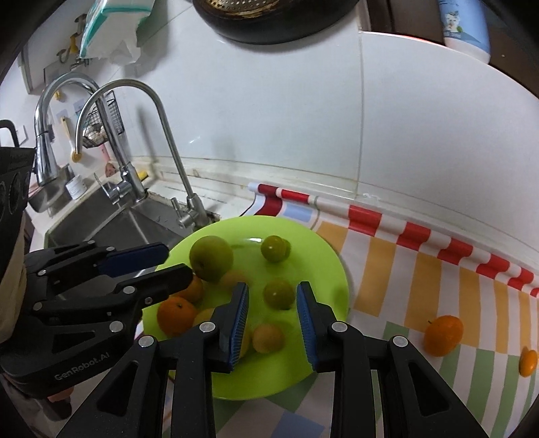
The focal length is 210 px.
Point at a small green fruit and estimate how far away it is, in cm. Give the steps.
Position in the image: (274, 247)
Opposite edges: (261, 242), (288, 256)
Apparent size = sqrt((288 - 261)^2 + (256 - 242)^2) = 30 px
True size: about 3.5 cm
Depth = focal length * true size / apparent size = 210 * 3.5 / 30 = 24.5 cm
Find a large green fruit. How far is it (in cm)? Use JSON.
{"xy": [210, 257], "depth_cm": 20.3}
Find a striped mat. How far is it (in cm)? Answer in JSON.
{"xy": [404, 269], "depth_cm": 20.9}
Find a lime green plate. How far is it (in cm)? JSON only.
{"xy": [320, 255], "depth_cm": 22.1}
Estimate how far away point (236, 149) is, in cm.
31.7
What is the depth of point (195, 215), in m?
0.310
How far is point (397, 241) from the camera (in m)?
0.235
